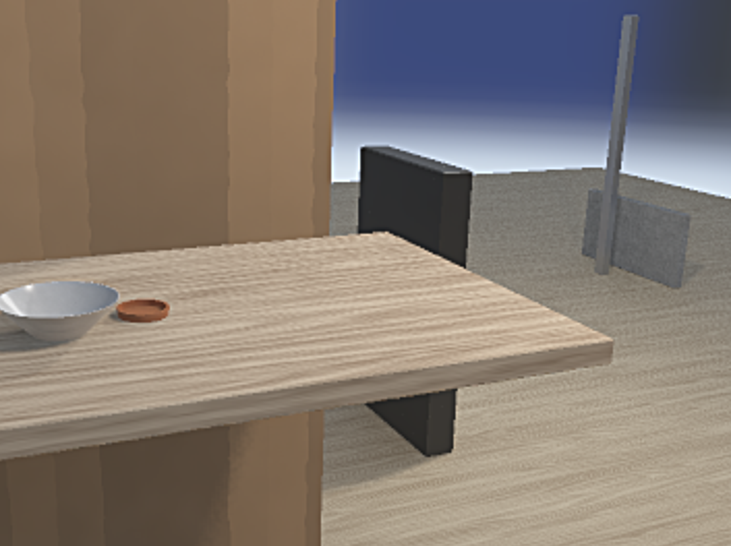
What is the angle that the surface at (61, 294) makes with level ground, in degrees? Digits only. 48
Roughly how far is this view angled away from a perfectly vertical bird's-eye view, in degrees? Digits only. 74
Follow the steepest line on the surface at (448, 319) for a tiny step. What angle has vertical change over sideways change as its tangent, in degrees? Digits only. 0
